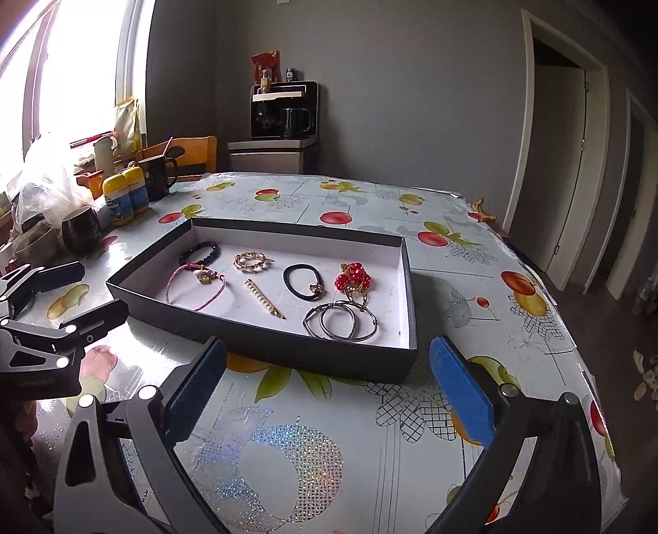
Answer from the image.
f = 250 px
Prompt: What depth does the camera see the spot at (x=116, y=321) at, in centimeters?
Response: 11.8 cm

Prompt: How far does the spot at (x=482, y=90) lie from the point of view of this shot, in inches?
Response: 38.0 in

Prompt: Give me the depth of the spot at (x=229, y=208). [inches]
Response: 18.2 in

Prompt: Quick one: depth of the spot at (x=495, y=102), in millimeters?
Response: 980 mm

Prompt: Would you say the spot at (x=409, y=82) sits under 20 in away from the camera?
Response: No

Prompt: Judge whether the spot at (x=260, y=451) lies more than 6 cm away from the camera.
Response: Yes

